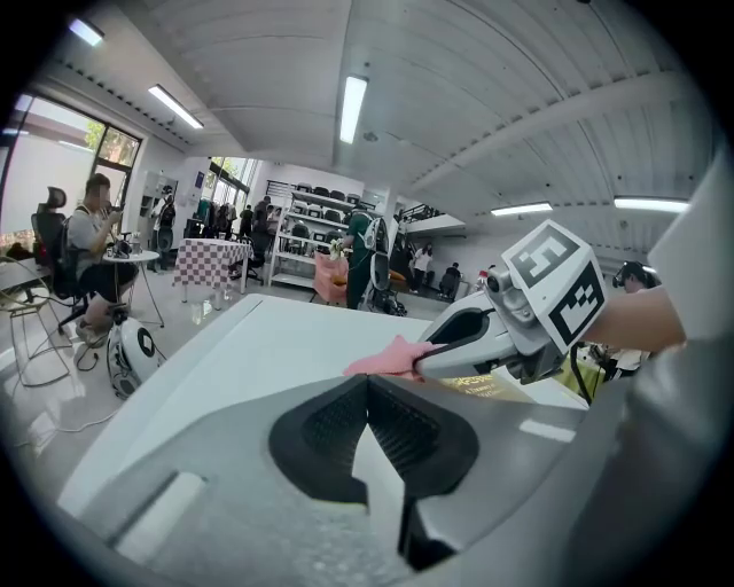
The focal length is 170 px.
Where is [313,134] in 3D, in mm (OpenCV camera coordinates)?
(-933, -2728, 2359)

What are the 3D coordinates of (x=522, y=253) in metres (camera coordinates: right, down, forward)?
(0.144, -0.034, 0.128)

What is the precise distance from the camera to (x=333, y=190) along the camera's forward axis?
3.211 m

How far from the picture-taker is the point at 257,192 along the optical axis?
4387mm

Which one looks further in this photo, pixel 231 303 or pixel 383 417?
pixel 231 303

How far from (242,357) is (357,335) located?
24.3 cm

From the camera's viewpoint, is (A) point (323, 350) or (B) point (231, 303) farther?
(B) point (231, 303)

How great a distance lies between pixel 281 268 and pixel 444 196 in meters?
4.236

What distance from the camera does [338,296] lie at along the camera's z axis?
8.338ft

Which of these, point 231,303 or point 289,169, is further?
point 289,169

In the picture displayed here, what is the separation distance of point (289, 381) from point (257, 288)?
3225mm

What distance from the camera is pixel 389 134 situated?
7.004 ft

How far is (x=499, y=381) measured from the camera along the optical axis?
0.213 meters

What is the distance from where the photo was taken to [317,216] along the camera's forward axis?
3.254 meters

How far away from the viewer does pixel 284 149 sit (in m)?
2.879

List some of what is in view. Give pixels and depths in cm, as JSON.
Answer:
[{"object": "cloth", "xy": [384, 358], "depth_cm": 17.4}]

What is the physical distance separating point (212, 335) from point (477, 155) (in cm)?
323.9

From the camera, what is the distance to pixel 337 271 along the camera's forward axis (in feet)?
9.557
